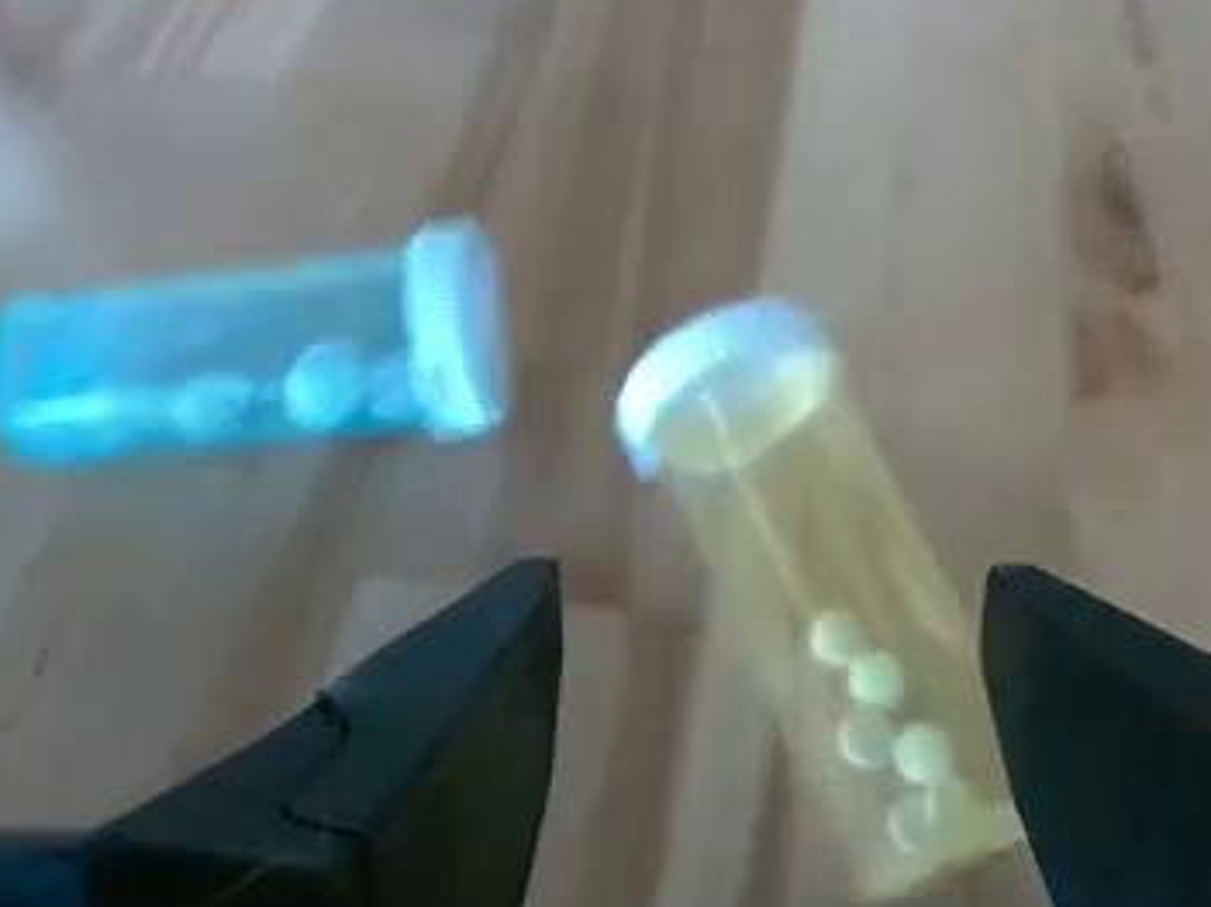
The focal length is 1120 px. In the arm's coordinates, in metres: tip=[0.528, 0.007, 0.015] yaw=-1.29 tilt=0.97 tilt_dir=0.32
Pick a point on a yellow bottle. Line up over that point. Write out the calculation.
Yellow bottle: pixel (829, 643)
Where the gripper would land: (791, 708)
Offset right in the picture: about 0.004 m
Offset up in the picture: about 0.008 m
Picture right, in the arm's axes = (cos(yaw), sin(yaw)) = (cos(-1.29), sin(-1.29)) = (0.277, -0.961)
Picture up, in the arm's axes = (-sin(yaw), cos(yaw)) = (0.961, 0.277)
Move = offset right * picture right + offset up * picture up = 0.004 * (0.277, -0.961) + 0.008 * (0.961, 0.277) = (0.009, -0.002) m
Goal = tip + move = (0.528, 0.007) + (0.009, -0.002) = (0.537, 0.005) m
Distance to move = sqrt(0.009^2 + (-0.002)^2) = 0.009 m
Lined up already (within 0.02 m)? 0.009 < 0.02, so yes
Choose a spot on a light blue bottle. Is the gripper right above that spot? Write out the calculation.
Light blue bottle: pixel (243, 377)
Where the gripper would land: (791, 708)
Offset right in the picture: about -0.070 m
Offset up in the picture: about 0.043 m
Picture right, in the arm's axes = (cos(yaw), sin(yaw)) = (cos(-1.29), sin(-1.29)) = (0.277, -0.961)
Picture up, in the arm's axes = (-sin(yaw), cos(yaw)) = (0.961, 0.277)
Move = offset right * picture right + offset up * picture up = -0.070 * (0.277, -0.961) + 0.043 * (0.961, 0.277) = (0.022, 0.079) m
Goal = tip + move = (0.528, 0.007) + (0.022, 0.079) = (0.550, 0.086) m
Distance to move = sqrt(0.022^2 + 0.079^2) = 0.082 m
Lined up (within 0.02 m)? 0.082 >= 0.02, so no
